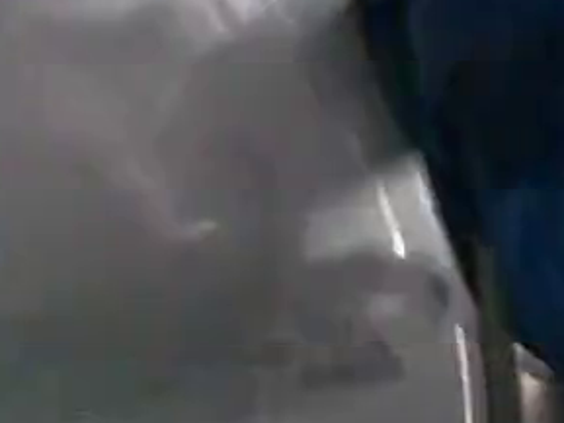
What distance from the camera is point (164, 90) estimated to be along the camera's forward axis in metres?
0.20

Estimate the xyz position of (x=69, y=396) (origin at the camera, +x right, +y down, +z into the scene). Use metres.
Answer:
(-0.065, 0.057, 0.202)

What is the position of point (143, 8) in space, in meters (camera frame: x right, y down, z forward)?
(-0.039, -0.058, 0.198)

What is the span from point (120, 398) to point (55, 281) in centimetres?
4.3

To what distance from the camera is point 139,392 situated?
0.21m

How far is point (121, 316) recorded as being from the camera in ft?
0.68

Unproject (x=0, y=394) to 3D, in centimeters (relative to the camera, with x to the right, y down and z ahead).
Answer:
(-8.1, 5.4, 19.4)

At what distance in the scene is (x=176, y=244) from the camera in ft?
0.70

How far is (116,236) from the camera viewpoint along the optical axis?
0.669 ft

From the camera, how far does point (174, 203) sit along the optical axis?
0.21m

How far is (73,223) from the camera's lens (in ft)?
0.65

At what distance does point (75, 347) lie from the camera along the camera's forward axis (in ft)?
0.66

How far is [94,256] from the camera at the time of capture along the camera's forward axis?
0.20m
